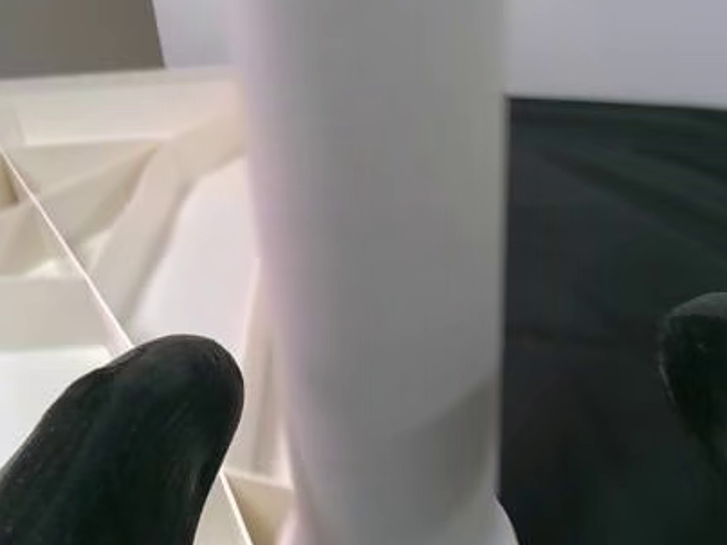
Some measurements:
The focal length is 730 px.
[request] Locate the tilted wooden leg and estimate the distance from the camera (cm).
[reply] Not in view
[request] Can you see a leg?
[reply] Yes
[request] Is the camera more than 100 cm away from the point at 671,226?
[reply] No
